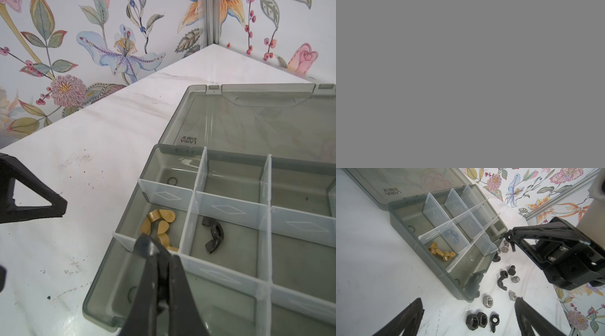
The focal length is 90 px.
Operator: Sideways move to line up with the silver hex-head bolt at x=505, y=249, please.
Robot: right by 14.5 cm
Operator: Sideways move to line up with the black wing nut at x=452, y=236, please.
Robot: left by 3.5 cm
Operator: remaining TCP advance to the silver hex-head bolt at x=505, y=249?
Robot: about 26.4 cm
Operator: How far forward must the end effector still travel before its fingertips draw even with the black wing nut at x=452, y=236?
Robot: about 13.7 cm
